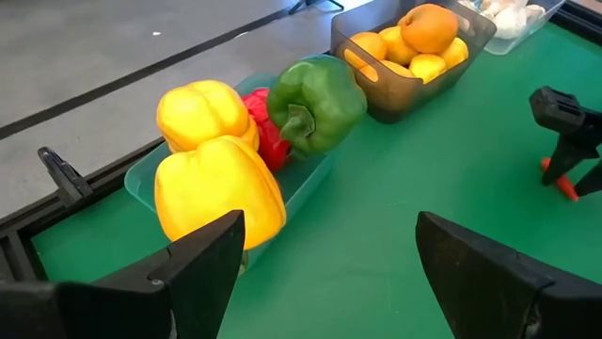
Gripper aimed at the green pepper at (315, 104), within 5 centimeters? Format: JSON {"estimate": true}
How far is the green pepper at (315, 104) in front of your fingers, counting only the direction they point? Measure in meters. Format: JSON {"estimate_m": 0.139}
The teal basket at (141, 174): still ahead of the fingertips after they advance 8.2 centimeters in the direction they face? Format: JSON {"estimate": true}
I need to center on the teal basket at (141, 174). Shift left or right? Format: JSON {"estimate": "left"}
